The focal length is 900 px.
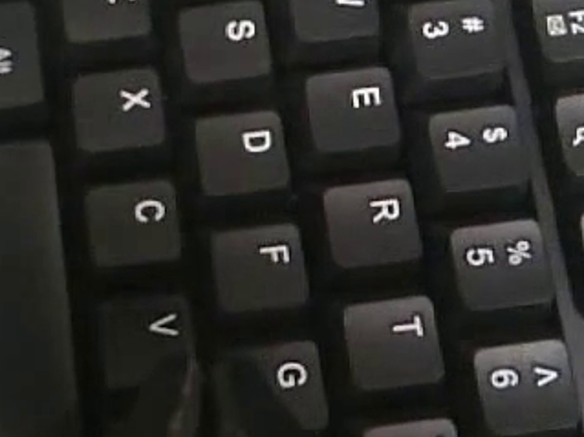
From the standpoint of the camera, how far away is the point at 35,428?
0.135m

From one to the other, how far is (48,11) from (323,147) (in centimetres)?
5.1

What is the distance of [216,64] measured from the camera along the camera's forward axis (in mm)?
148

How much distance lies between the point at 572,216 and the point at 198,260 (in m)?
0.060

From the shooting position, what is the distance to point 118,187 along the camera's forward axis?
143mm

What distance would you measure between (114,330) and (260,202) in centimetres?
3.1

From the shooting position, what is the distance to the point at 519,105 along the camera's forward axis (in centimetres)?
15.5

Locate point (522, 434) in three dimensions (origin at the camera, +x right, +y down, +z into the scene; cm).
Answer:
(3.5, 3.3, 14.2)

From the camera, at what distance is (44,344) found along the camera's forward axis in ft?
0.451

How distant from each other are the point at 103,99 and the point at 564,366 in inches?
3.29

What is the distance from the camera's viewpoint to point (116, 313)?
139mm

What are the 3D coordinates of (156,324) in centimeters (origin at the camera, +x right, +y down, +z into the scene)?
(-2.1, 1.7, 14.0)

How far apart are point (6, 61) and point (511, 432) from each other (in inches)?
3.90

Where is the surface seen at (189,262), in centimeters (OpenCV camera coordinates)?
(-1.6, 0.7, 14.3)

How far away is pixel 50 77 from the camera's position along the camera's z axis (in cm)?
14.6

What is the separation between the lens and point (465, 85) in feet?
0.504

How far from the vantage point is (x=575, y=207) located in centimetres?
15.1
